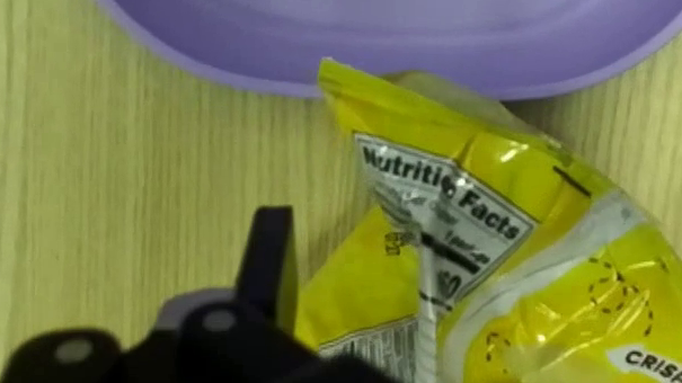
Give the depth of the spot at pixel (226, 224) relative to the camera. Roughly 25.6cm
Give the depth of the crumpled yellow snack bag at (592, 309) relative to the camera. Roughly 18.9cm
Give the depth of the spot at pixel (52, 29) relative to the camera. Roughly 24.4cm
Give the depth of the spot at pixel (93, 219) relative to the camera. Roughly 25.6cm
